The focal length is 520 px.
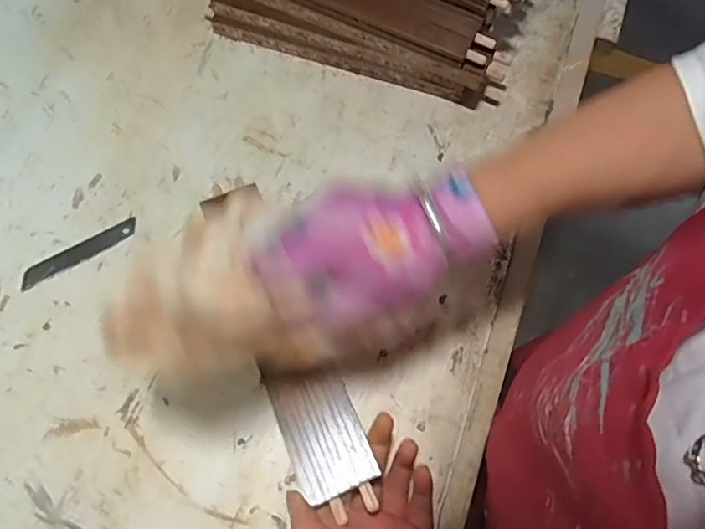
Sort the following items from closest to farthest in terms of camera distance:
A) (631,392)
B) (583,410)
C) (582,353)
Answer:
1. (631,392)
2. (583,410)
3. (582,353)

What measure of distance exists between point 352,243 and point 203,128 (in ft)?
0.889

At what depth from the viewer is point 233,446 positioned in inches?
15.08

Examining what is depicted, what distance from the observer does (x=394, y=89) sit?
50.4 cm

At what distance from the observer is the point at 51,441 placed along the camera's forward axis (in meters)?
0.380

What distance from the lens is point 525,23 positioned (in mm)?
539

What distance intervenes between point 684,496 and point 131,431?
13.71 inches

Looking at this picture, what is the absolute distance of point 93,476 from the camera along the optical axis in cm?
37.3

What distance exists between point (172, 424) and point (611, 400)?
1.014 ft

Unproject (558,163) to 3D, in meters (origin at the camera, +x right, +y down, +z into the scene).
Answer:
(0.118, -0.057, 0.293)

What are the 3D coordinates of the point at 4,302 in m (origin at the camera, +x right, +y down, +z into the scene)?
(-0.279, 0.031, 0.416)

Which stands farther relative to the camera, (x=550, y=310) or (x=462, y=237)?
(x=550, y=310)

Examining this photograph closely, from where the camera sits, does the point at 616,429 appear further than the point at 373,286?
No

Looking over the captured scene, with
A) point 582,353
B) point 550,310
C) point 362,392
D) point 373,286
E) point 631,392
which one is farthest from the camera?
point 550,310

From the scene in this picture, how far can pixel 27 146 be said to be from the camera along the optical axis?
0.466m

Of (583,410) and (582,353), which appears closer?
(583,410)

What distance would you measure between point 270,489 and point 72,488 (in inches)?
5.55

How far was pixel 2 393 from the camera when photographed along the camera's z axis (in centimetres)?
39.1

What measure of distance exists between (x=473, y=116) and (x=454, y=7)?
9.8cm

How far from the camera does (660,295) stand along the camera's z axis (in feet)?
0.728

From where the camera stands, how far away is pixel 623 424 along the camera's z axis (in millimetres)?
182

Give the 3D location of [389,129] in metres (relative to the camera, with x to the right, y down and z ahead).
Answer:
(0.035, -0.128, 0.489)

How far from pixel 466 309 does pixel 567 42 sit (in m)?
0.314
